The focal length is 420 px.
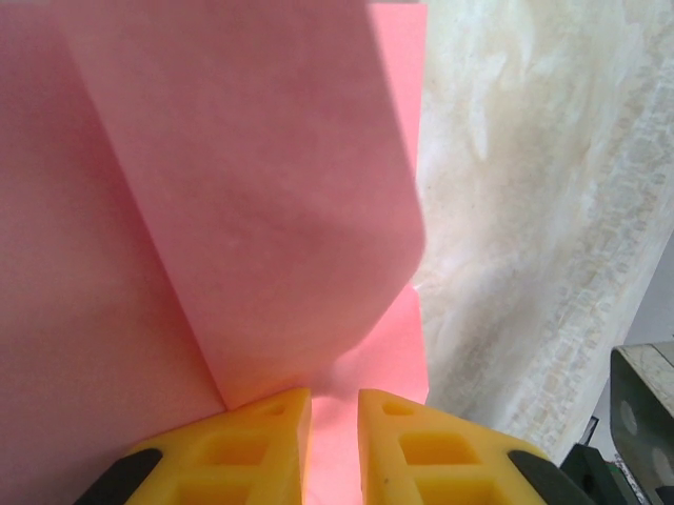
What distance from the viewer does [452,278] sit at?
0.402 feet

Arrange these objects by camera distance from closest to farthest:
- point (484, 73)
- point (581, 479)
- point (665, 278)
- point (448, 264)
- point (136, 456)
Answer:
point (136, 456) → point (484, 73) → point (448, 264) → point (581, 479) → point (665, 278)

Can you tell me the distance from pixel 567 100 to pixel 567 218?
2.38 inches

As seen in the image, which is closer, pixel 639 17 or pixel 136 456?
pixel 136 456

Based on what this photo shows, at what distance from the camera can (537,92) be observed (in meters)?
0.119

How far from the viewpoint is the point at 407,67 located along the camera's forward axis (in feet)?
0.254

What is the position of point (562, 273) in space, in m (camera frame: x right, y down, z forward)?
(0.114, 0.008, 0.202)

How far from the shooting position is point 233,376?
7.5cm

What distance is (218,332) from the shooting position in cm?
6.9

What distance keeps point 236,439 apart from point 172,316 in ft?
0.082

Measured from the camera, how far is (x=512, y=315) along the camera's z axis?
0.564 feet

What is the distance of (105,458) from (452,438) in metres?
0.056

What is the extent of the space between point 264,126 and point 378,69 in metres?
0.026

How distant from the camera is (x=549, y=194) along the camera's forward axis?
0.153m

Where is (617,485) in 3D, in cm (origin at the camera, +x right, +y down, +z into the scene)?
(9.0, 7.2, 12.8)

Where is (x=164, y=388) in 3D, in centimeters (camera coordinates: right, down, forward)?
(-2.7, 2.1, 6.6)

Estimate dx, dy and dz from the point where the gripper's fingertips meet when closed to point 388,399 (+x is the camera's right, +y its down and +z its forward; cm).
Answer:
(1.1, -0.5, -1.1)

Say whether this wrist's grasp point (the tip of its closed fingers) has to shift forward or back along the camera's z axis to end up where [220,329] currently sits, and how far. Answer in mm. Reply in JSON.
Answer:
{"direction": "back", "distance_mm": 25}

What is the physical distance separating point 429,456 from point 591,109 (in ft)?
0.476

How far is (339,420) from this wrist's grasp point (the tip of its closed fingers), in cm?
1.1

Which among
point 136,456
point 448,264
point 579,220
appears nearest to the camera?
point 136,456

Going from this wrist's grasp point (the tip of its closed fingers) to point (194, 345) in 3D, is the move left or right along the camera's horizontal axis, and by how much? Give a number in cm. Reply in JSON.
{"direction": "left", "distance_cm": 2.3}

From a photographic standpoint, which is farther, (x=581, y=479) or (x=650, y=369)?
(x=581, y=479)

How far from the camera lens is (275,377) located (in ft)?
0.270

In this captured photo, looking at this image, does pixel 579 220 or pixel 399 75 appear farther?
pixel 579 220

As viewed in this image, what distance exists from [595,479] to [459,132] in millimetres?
122

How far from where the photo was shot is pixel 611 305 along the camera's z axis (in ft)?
1.099
